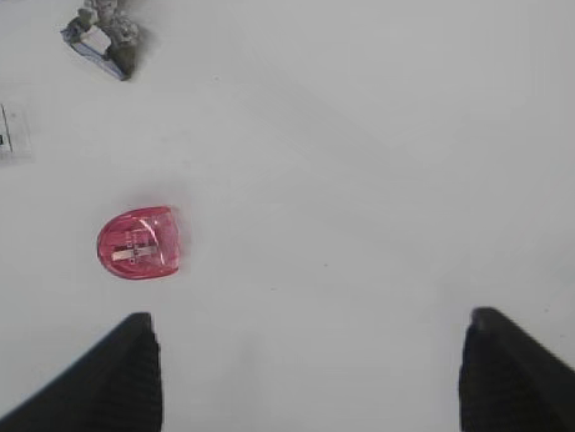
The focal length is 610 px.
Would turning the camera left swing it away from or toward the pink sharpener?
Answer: toward
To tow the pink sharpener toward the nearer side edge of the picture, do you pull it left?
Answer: yes
